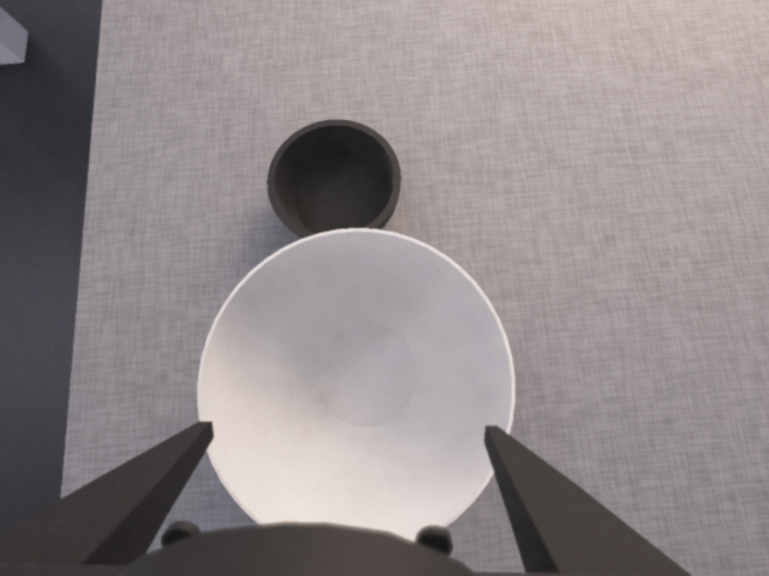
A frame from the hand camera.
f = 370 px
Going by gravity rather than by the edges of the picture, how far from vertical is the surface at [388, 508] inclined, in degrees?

~20°.

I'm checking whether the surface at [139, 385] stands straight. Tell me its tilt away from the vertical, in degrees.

~90°.

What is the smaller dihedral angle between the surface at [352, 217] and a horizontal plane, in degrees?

~0°.

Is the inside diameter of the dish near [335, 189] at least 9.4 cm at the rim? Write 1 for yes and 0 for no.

0

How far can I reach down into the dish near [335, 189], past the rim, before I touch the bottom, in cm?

~2.2 cm.

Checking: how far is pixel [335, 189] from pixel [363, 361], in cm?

~9.7 cm.

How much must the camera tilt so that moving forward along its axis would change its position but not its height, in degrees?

~78°.

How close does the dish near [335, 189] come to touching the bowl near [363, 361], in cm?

~1.2 cm.

